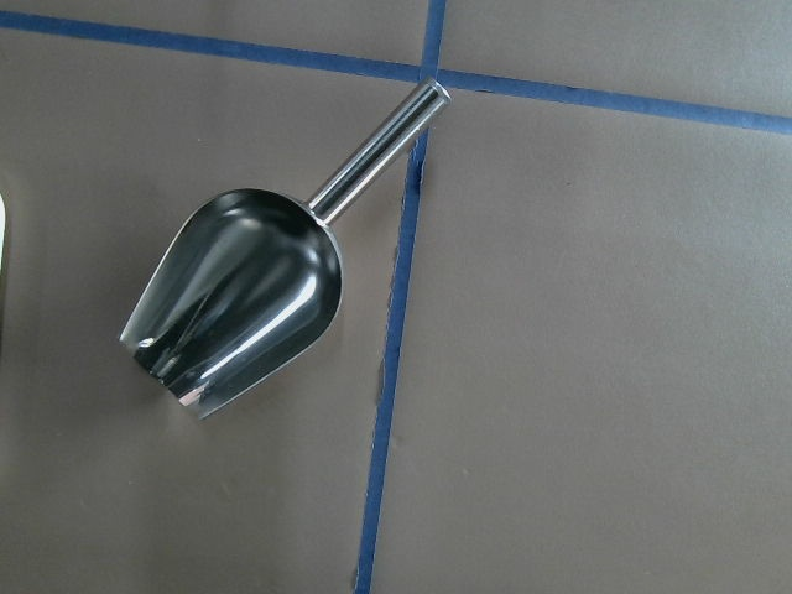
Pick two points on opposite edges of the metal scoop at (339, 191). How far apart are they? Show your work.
Real size ≈ 23.5 cm
Edge pixels: (154, 377), (442, 89)
Size in pixels = √((442 - 154)² + (377 - 89)²) = 407 px
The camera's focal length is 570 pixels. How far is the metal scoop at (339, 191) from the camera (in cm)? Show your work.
Depth = focal length · real size / size in pixels = 570 · 23.5 / 407 = 32.9 cm
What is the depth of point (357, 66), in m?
0.349
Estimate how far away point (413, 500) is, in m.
0.369
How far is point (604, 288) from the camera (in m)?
0.364
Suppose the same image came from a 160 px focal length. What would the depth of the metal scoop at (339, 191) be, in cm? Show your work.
Depth = focal length · real size / size in pixels = 160 · 23.5 / 407 = 9.2 cm
